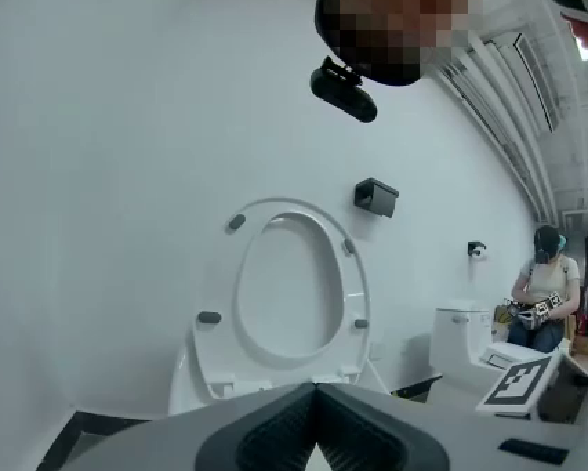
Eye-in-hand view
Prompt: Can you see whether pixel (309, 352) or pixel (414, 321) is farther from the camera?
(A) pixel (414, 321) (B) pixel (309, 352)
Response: (A) pixel (414, 321)

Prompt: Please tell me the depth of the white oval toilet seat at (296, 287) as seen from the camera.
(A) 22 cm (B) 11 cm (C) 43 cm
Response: (C) 43 cm

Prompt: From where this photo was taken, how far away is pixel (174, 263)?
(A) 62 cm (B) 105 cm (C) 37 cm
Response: (A) 62 cm

